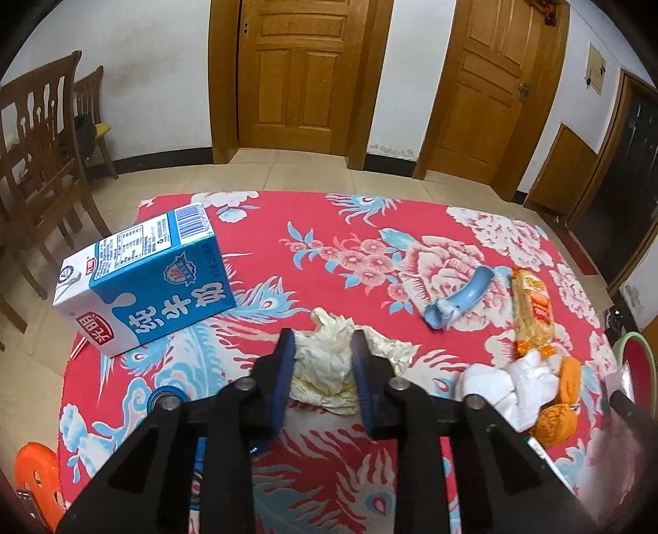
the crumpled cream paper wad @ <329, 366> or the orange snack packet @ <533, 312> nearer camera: crumpled cream paper wad
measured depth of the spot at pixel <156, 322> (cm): 12.9
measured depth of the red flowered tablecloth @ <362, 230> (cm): 23.2
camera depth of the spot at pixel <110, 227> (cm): 100.0
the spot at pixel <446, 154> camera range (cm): 163.4
